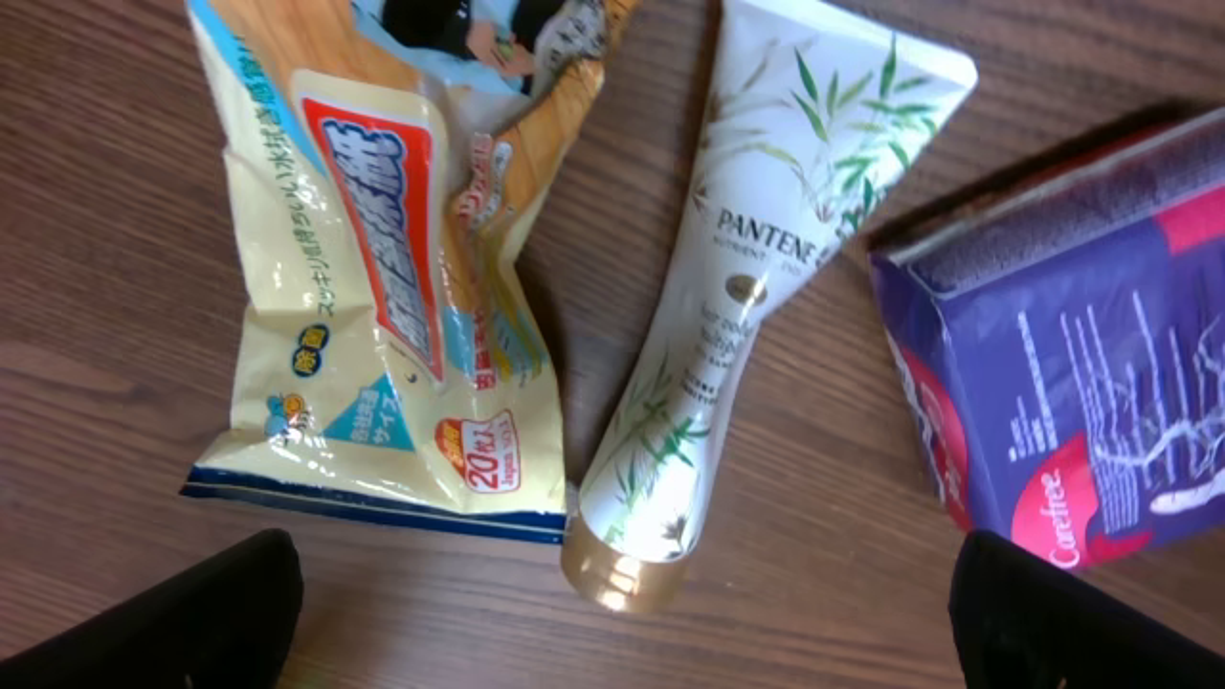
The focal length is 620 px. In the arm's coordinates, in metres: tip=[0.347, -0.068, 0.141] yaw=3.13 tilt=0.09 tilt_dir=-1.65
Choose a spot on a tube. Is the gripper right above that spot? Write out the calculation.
Tube: pixel (839, 92)
Going straight down, the gripper lands at: (610, 295)
Error right in the picture ≈ 0.065 m
Error up in the picture ≈ 0.071 m
Picture right, in the arm's axes = (cos(yaw), sin(yaw)) = (cos(3.13), sin(3.13)) = (-1.000, 0.012)
Picture up, in the arm's axes = (-sin(yaw), cos(yaw)) = (-0.012, -1.000)
Move = error right · picture right + error up · picture up = 0.065 · (-1.000, 0.012) + 0.071 · (-0.012, -1.000) = (-0.066, -0.070) m
Goal = tip + move = (0.347, -0.068) + (-0.066, -0.070) = (0.281, -0.138) m
Length of the move = √((-0.066)² + (-0.070)²) = 0.096 m
Lined up (within 0.02 m)? 0.096 ≥ 0.02, so no
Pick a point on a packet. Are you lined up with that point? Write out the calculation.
Packet: pixel (1053, 299)
Going straight down, the gripper lands at: (610, 295)
Error right in the picture ≈ 0.125 m
Error up in the picture ≈ 0.017 m
Picture right, in the arm's axes = (cos(yaw), sin(yaw)) = (cos(3.13), sin(3.13)) = (-1.000, 0.012)
Picture up, in the arm's axes = (-sin(yaw), cos(yaw)) = (-0.012, -1.000)
Move = error right · picture right + error up · picture up = 0.125 · (-1.000, 0.012) + 0.017 · (-0.012, -1.000) = (-0.125, -0.016) m
Goal = tip + move = (0.347, -0.068) + (-0.125, -0.016) = (0.222, -0.084) m
Length of the move = √((-0.125)² + (-0.016)²) = 0.126 m
Lined up (within 0.02 m)? 0.126 ≥ 0.02, so no
